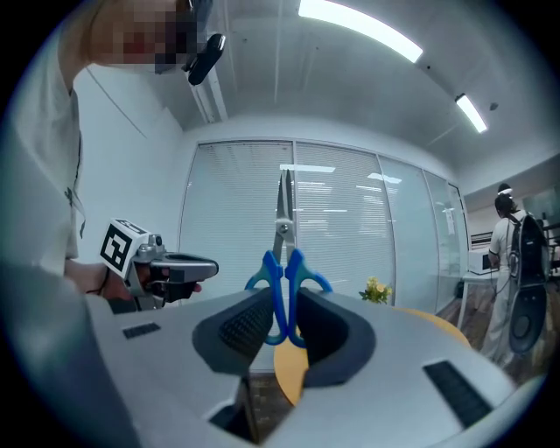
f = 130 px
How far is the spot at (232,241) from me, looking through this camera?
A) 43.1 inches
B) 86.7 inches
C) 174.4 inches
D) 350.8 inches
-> A)
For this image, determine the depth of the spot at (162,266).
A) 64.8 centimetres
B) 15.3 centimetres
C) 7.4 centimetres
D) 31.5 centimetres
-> B)
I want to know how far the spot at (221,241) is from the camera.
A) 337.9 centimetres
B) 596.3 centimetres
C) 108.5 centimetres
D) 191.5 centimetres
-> C)
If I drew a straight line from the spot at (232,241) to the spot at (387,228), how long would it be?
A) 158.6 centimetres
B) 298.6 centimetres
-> A)
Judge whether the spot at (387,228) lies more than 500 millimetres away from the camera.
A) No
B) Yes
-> B)
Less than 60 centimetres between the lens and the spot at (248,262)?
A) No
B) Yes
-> A)
